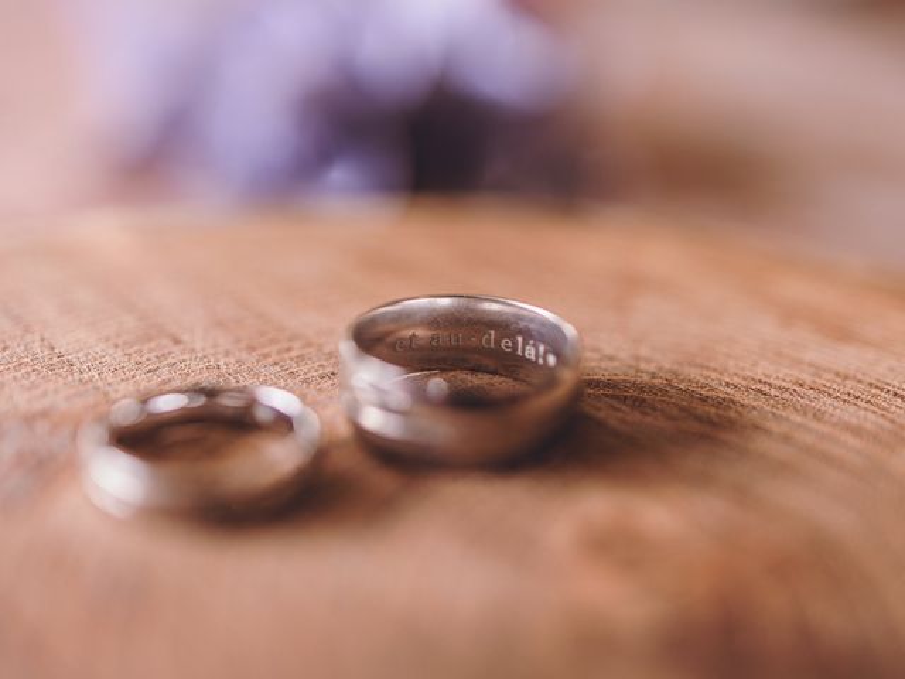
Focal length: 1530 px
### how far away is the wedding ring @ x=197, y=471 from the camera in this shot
12.8 centimeters

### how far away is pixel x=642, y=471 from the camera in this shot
13.0 centimeters

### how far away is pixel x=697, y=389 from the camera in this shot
14.5 centimeters

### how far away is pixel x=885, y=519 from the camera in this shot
12.6 centimeters

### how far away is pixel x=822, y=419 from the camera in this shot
14.0 centimeters

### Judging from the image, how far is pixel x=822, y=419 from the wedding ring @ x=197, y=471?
5.7 centimeters

